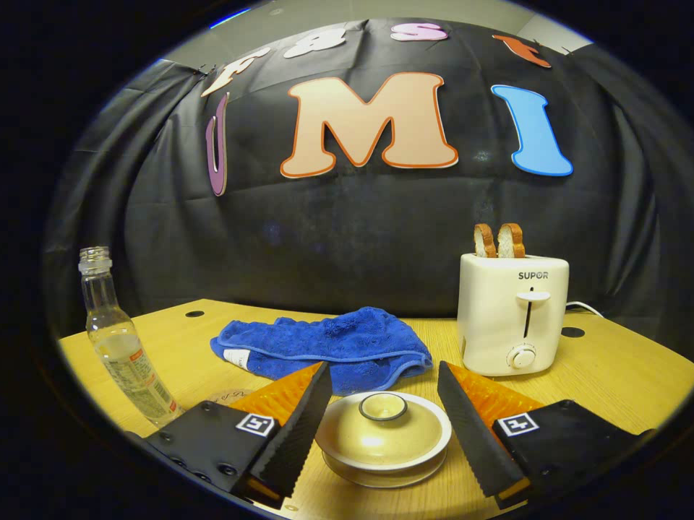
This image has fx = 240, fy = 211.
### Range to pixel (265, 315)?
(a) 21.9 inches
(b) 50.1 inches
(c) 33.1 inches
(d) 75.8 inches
(a)

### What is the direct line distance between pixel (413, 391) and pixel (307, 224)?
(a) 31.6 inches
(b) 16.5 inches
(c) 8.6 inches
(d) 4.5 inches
(b)

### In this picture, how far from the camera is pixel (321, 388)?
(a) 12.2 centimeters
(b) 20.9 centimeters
(a)

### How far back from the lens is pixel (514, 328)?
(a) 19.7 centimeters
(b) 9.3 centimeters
(a)

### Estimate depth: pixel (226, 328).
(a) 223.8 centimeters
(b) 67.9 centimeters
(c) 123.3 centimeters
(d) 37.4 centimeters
(d)

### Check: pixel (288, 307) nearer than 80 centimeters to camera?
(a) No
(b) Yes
(b)

